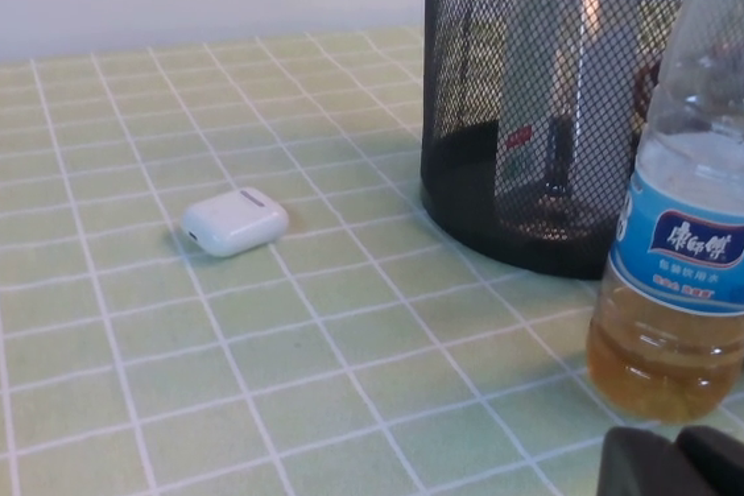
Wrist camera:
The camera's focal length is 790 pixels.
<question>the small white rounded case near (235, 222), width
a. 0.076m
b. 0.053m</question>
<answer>b</answer>
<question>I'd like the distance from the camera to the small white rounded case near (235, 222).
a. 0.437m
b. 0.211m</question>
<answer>a</answer>
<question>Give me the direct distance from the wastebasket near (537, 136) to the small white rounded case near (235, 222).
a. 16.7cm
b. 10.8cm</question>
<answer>a</answer>
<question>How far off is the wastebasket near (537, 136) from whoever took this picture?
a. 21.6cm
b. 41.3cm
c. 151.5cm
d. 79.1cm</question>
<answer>b</answer>
